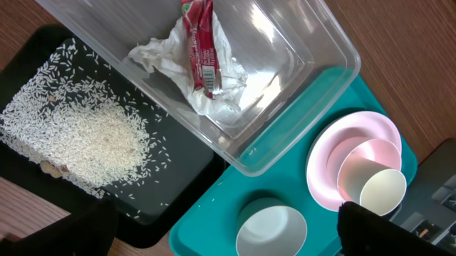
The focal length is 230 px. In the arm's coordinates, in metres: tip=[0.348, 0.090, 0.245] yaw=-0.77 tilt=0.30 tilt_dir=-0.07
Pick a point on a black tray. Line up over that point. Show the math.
Black tray: pixel (141, 231)
Spot straight below the gripper: (190, 112)
Error right in the picture ≈ -0.080 m
Error up in the picture ≈ -0.192 m
Picture right, in the arm's axes = (cos(yaw), sin(yaw)) = (cos(-0.77), sin(-0.77)) = (0.718, -0.696)
Picture up, in the arm's axes = (-sin(yaw), cos(yaw)) = (0.696, 0.718)
Move = error right × picture right + error up × picture up = -0.080 × (0.718, -0.696) + (-0.192) × (0.696, 0.718) = (-0.191, -0.082) m
Target = tip + move = (0.348, 0.090) + (-0.191, -0.082) = (0.157, 0.008) m
Distance to move = √((-0.191)² + (-0.082)²) = 0.208 m
Lined up already (within 0.02 m)? 0.208 ≥ 0.02, so no
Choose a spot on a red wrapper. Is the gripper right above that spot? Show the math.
Red wrapper: pixel (211, 79)
Spot straight below the gripper: (190, 112)
Error right in the picture ≈ 0.026 m
Error up in the picture ≈ 0.042 m
Picture right, in the arm's axes = (cos(yaw), sin(yaw)) = (cos(-0.77), sin(-0.77)) = (0.718, -0.696)
Picture up, in the arm's axes = (-sin(yaw), cos(yaw)) = (0.696, 0.718)
Move = error right × picture right + error up × picture up = 0.026 × (0.718, -0.696) + 0.042 × (0.696, 0.718) = (0.048, 0.012) m
Target = tip + move = (0.348, 0.090) + (0.048, 0.012) = (0.396, 0.102) m
Distance to move = √(0.048² + 0.012²) = 0.049 m
Lined up (within 0.02 m)? 0.049 ≥ 0.02, so no
